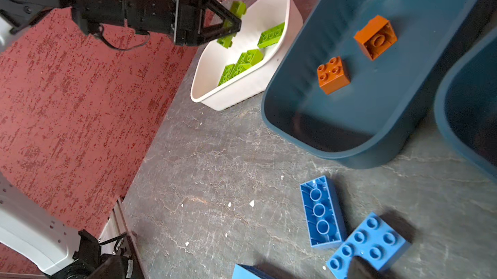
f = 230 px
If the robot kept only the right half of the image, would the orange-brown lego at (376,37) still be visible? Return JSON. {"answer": "yes"}
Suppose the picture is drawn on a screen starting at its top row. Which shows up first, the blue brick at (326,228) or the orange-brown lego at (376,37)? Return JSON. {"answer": "the orange-brown lego"}
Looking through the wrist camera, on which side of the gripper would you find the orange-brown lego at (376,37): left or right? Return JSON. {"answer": "right"}
